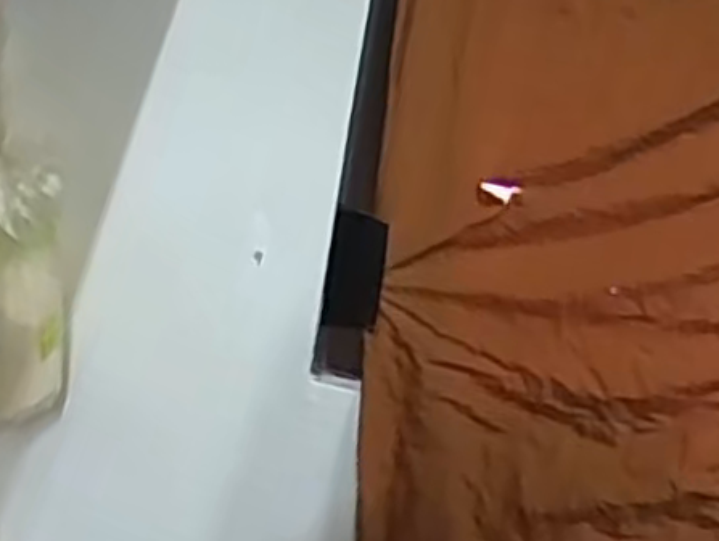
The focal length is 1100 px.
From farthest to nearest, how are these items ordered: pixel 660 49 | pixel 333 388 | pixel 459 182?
pixel 333 388 → pixel 459 182 → pixel 660 49

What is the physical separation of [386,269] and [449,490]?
21.6 cm

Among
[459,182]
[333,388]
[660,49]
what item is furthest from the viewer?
[333,388]

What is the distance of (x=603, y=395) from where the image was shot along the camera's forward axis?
2.957 ft

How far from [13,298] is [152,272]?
0.384 feet

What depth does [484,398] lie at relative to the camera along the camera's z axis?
0.921 meters

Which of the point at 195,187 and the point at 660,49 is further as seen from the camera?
the point at 195,187

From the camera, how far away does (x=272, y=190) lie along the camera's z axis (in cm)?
87.9

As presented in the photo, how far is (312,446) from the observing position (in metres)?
0.976

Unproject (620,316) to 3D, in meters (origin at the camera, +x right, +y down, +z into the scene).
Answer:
(0.199, 0.035, 0.852)

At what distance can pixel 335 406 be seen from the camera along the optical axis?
96.6 centimetres

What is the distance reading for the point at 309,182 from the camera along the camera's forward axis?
0.867 meters

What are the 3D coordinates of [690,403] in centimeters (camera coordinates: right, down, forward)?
(26.3, 10.6, 89.1)

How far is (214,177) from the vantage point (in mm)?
881

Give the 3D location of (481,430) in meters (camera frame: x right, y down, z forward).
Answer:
(0.103, 0.136, 0.940)

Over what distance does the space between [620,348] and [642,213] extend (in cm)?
11.3

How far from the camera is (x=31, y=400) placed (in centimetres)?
93.6

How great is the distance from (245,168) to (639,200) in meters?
0.303

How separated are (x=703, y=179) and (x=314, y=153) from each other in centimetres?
28.7

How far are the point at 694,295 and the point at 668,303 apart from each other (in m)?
0.019

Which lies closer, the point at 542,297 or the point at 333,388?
the point at 542,297

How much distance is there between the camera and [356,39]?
0.788 metres

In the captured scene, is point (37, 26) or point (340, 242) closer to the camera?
point (37, 26)
